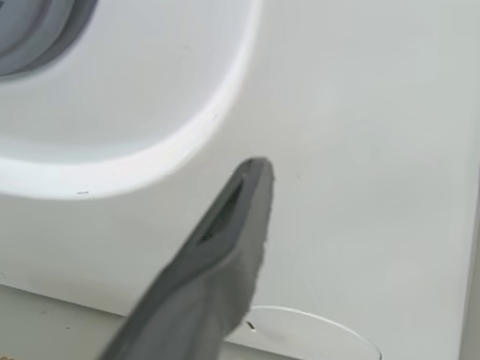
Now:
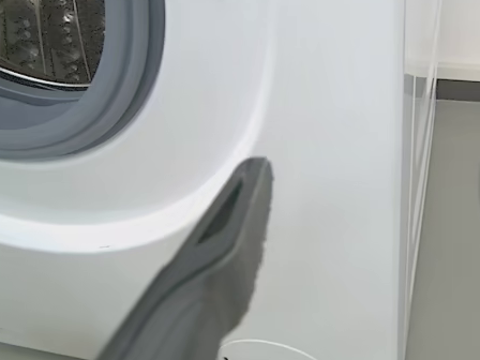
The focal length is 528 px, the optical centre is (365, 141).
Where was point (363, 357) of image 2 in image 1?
[415, 336]
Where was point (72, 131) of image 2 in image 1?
[12, 37]
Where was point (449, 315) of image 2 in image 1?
out of view
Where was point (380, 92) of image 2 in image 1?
out of view
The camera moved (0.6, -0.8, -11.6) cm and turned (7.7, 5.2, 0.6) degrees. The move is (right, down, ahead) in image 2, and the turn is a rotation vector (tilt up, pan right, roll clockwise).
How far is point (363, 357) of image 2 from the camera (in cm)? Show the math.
Same point in image 1: (415, 336)
Lens distortion: small
Without the rotation = (415, 336) rotated by (-7.7, -5.2, -0.6) degrees = (371, 420)
Disparity in y = 420 − 357 = 63 px
Pixels from centre = 420 − 141 = 279 px
Depth = (focal length × move down − pixels from centre × move ahead) ÷ disparity = (528 × (-0.8) − 279 × (-11.6)) ÷ 63 = (-422.4 − (-3236.4)) ÷ 63 = 2814 ÷ 63 = 44.7 cm
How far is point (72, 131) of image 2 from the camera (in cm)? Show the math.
Same point in image 1: (12, 37)
Lens distortion: small
Without the rotation = (12, 37) rotated by (-7.7, -5.2, -0.6) degrees = (-56, 109)
Disparity in x = -56 − 72 = -128 px
Pixels from centre = -56 − 365 = -421 px
Depth = (focal length × move right − pixels from centre × move ahead) ÷ disparity = (528 × 0.6 − (-421) × (-11.6)) ÷ (-128) = (316.8 − 4883.6) ÷ (-128) = -4566.8 ÷ (-128) = 35.7 cm
